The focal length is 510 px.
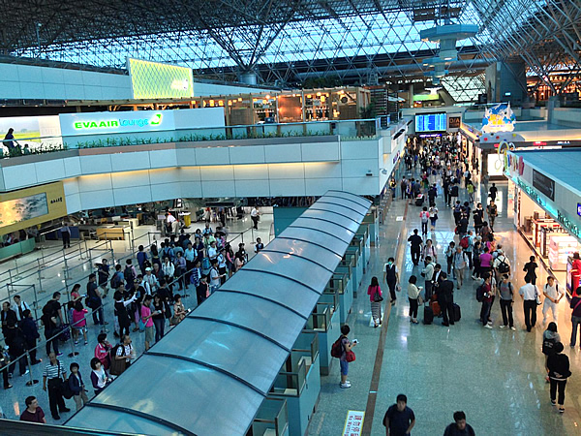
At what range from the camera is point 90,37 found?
205 ft

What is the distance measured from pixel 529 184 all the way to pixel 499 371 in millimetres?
7807

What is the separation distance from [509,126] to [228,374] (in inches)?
1121

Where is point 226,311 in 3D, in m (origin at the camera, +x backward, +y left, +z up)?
(-7.55, 0.96, -1.39)

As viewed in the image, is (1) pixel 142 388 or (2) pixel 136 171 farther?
(2) pixel 136 171

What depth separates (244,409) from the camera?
5.55 metres

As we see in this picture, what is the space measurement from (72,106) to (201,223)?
393 inches

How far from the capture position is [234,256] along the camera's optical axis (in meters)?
16.4

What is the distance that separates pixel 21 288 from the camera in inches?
672

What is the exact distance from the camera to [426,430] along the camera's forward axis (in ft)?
25.3

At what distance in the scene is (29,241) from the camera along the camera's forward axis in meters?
23.3

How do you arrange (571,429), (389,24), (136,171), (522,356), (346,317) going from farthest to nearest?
(389,24) > (136,171) > (346,317) > (522,356) > (571,429)

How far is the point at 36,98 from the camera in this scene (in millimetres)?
25922

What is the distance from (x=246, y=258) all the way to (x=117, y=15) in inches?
1710

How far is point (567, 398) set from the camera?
837cm

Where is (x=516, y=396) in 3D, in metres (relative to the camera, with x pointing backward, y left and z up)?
(-8.53, -3.79, -3.00)

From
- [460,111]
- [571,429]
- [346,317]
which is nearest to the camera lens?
[571,429]

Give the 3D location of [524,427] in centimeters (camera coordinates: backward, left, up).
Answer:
(-762, -350, -314)

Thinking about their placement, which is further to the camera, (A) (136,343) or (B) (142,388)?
(A) (136,343)

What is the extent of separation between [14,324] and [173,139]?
11.9 m

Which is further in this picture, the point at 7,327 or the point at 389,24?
the point at 389,24

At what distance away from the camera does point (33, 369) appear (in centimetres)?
1068

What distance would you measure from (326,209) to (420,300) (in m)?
4.50
